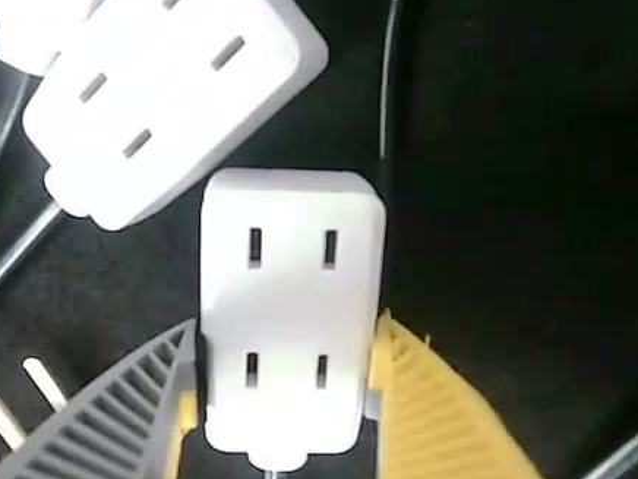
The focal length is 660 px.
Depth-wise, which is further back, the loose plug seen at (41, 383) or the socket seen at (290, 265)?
the loose plug

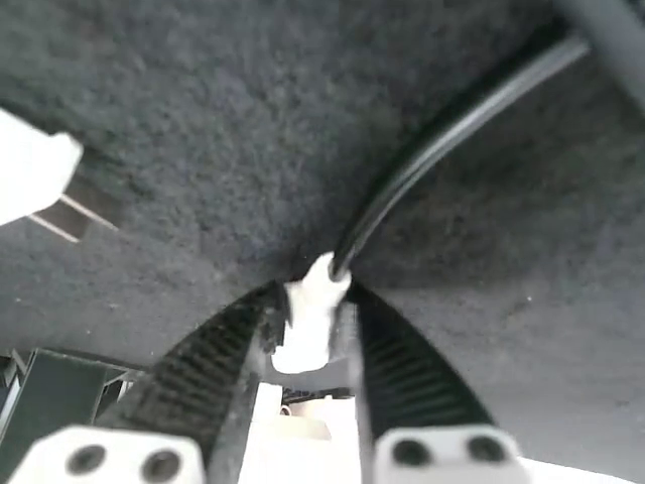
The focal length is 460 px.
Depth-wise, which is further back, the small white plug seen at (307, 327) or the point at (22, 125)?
the small white plug seen at (307, 327)

